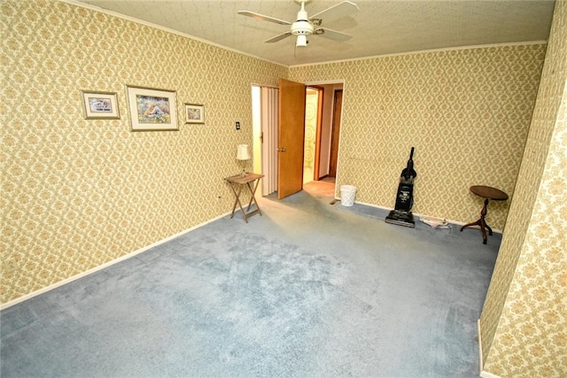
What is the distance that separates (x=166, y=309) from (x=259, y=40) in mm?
3212

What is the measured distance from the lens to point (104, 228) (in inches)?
103

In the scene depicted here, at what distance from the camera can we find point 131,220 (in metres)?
2.84

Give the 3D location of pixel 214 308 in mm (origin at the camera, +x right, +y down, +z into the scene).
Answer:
(-573, 999, 2121)

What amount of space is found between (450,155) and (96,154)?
4488 millimetres

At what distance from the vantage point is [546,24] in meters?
2.53

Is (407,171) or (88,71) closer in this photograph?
(88,71)

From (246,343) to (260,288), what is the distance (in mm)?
604

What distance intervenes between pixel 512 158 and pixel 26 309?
550 centimetres

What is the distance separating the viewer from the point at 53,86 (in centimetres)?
214

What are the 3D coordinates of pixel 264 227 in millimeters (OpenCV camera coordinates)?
(-275, 562, 3664)

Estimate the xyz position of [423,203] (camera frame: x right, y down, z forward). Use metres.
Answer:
(2.26, 0.23, 4.12)

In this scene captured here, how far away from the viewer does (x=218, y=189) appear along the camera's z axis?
386 cm

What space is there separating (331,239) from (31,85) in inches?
131

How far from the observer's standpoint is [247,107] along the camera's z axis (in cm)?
416

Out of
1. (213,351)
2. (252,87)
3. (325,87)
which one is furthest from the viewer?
(325,87)

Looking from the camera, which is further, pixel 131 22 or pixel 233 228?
pixel 233 228

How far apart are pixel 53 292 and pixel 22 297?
0.20m

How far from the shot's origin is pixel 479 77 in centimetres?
340

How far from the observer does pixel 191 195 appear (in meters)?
3.47

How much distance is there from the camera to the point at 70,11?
85.2 inches

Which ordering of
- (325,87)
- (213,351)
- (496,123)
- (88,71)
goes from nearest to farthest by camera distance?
(213,351) → (88,71) → (496,123) → (325,87)

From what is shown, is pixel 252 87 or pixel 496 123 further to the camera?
pixel 252 87
